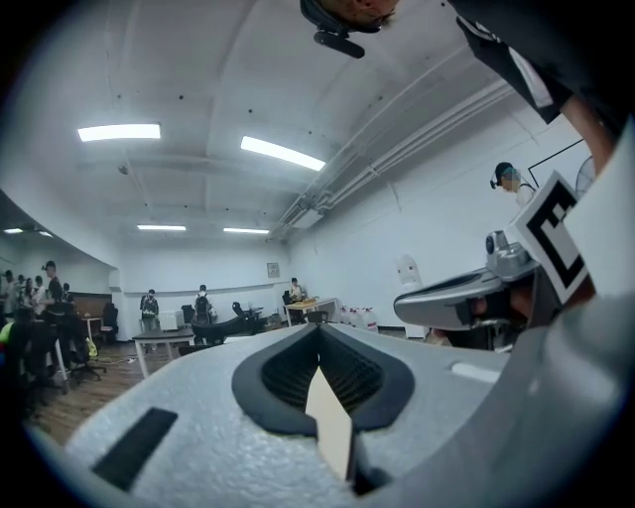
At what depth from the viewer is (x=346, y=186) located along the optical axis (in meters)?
2.827

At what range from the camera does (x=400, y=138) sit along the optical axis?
2244mm

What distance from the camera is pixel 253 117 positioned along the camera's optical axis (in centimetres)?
181.2

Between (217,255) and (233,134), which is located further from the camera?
(217,255)

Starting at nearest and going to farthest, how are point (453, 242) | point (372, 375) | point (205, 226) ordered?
point (372, 375), point (453, 242), point (205, 226)

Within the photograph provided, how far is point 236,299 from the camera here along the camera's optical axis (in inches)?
170.11

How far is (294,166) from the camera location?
2986 mm

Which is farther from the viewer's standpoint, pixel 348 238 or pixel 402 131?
pixel 348 238

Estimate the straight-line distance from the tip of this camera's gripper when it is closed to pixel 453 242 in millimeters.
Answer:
2672

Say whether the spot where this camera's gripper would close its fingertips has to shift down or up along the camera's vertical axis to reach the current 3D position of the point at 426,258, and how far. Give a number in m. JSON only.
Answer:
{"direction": "down", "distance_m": 0.091}

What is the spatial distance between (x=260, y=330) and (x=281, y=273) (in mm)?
2239

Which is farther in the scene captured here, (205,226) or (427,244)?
(205,226)

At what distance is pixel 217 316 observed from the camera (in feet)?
12.494

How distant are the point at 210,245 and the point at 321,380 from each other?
16.953 ft

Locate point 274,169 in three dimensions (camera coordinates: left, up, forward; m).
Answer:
(0.910, 1.672, 2.829)

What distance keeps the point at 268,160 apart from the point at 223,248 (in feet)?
10.807

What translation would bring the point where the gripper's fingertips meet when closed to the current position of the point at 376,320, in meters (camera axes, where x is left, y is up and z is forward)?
(-1.184, -1.409, 2.684)

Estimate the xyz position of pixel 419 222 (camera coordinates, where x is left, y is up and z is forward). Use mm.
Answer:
(-1716, 460, 2258)

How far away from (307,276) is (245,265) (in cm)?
213.0

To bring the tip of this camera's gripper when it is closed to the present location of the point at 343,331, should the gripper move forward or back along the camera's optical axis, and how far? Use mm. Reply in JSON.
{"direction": "back", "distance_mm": 21}

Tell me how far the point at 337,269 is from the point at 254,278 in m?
2.943

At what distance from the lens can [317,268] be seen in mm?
4360

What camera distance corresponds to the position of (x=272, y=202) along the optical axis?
3.915 metres

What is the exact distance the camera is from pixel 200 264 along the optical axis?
3917 mm

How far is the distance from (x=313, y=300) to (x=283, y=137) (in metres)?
3.675

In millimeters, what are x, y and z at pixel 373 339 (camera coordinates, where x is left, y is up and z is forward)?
(-29, -48, 70)

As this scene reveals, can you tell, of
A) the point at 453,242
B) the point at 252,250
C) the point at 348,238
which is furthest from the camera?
the point at 252,250
